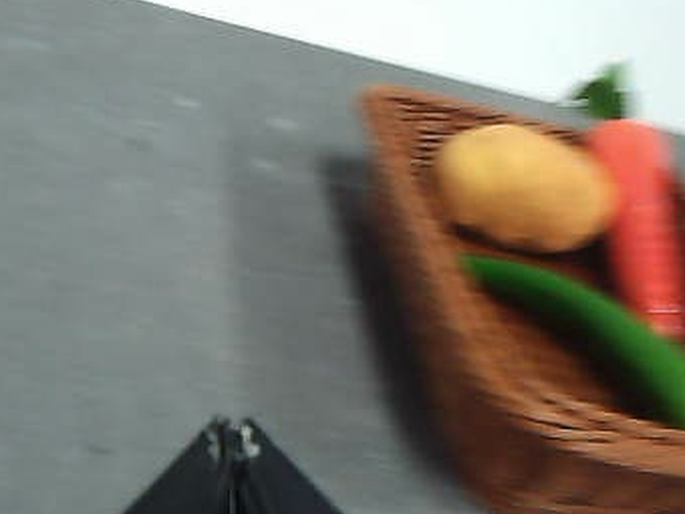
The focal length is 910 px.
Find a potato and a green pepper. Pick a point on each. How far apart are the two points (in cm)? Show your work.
Potato: pixel (514, 184), depth ≈ 46.2 cm
Green pepper: pixel (657, 369), depth ≈ 37.2 cm
Offset in the image plane ≈ 8.8 cm
Depth offset = 46.2 - 37.2 = 9.0 cm
Straight-line distance = sqrt(offset in the image plane^2 + depth offset^2) = sqrt(8.8^2 + 9.0^2) = 12.6 cm
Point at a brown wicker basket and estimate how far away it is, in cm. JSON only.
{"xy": [546, 450], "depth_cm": 28.2}
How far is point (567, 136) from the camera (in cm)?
52.7
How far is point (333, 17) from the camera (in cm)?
76.4
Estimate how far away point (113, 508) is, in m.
0.279
